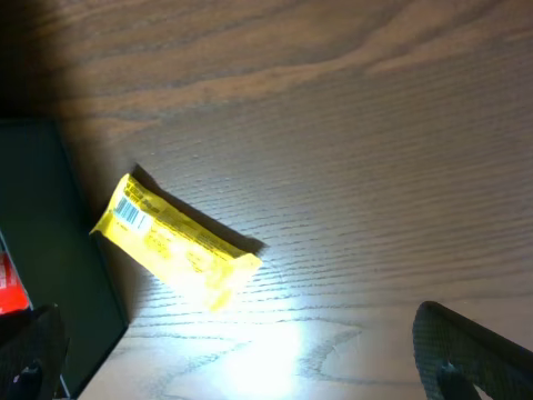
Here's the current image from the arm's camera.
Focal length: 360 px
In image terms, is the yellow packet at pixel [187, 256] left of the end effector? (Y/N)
Y
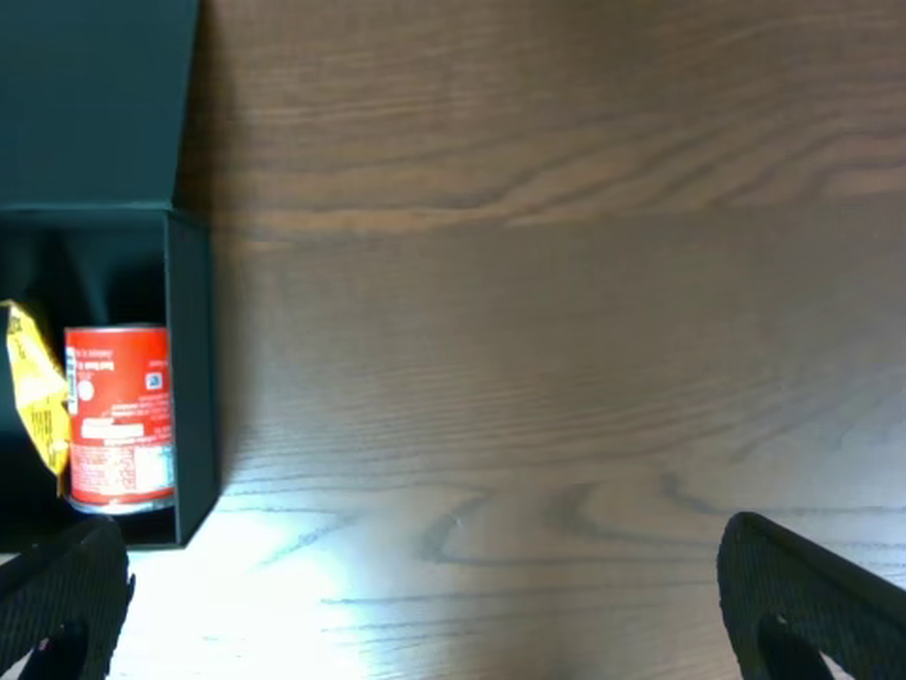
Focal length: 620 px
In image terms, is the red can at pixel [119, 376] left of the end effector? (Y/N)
Y
